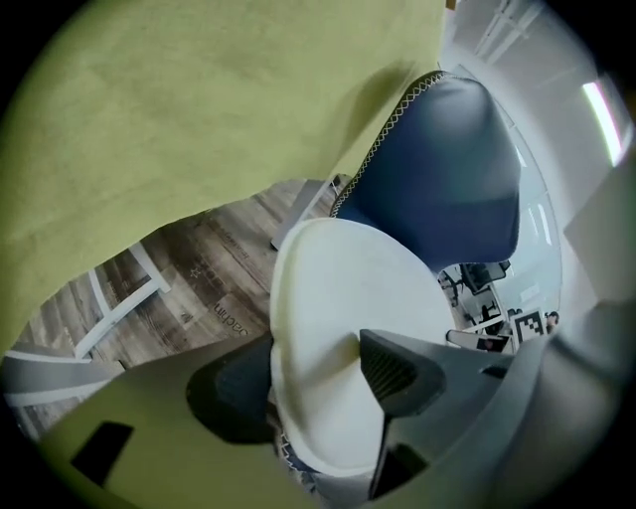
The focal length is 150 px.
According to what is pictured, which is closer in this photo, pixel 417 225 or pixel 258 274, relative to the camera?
pixel 417 225

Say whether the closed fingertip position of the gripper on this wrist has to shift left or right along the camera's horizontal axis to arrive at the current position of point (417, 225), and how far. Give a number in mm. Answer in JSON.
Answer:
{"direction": "right", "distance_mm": 206}

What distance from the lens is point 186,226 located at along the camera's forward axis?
49.1cm

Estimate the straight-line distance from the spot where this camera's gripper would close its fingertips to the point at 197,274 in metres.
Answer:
0.540

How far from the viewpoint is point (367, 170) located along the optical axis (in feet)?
0.757

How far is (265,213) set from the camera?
766 mm

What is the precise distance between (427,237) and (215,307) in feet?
2.101

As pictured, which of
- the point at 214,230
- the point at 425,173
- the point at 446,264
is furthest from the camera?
the point at 214,230

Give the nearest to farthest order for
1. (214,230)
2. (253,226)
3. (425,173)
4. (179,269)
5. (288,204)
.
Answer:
(425,173), (179,269), (214,230), (253,226), (288,204)

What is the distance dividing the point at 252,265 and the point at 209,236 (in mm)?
222

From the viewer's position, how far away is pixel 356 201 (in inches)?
10.78

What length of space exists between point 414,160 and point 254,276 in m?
0.594

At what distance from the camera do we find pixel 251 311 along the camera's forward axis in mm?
490

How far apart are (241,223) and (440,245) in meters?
0.748

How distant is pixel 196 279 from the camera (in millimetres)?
432

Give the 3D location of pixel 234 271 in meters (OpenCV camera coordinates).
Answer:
(-0.313, 0.057, 0.524)

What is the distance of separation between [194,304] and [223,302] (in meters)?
0.096

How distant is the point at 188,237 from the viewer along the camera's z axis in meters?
0.478

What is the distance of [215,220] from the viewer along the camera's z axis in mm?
578

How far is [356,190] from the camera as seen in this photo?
26.0 cm

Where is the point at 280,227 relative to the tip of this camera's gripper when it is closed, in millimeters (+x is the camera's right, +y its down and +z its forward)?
(-162, -181, 516)

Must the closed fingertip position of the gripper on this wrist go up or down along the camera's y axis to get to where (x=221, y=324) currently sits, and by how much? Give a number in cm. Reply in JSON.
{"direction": "down", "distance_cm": 16.6}

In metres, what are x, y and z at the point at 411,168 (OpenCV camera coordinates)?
(0.156, -0.145, 0.201)

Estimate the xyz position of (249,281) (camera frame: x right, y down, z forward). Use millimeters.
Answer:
(-255, 96, 541)

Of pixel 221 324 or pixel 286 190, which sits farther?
pixel 286 190

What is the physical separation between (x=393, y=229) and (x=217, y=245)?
0.610 metres
